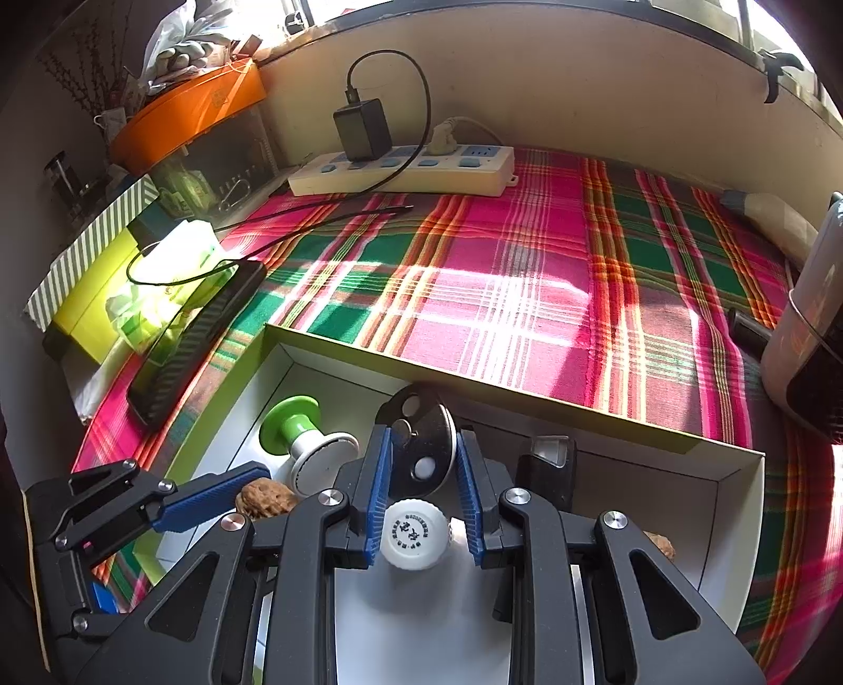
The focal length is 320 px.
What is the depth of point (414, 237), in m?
0.23
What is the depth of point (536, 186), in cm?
25.7
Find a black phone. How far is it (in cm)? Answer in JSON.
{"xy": [183, 345], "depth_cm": 21.1}
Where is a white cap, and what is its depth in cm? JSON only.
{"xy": [417, 534], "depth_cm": 9.9}
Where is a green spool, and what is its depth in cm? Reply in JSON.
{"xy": [296, 414], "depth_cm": 12.9}
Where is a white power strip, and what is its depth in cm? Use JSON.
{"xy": [472, 169], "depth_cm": 24.2}
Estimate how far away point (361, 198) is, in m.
0.29
